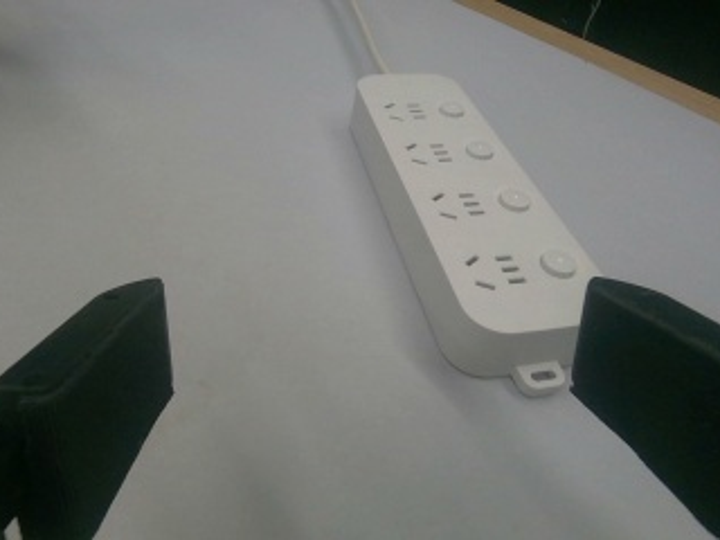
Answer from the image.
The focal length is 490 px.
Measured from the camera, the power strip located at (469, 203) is 23.2 cm away.
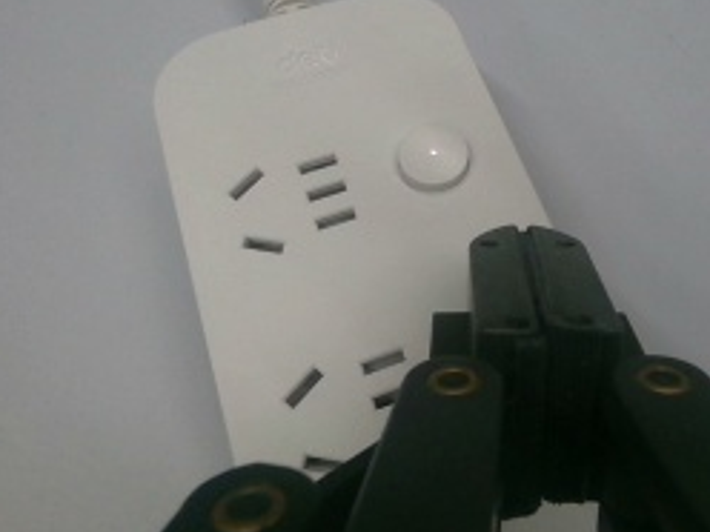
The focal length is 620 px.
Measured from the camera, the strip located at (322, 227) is 12.0 cm away.
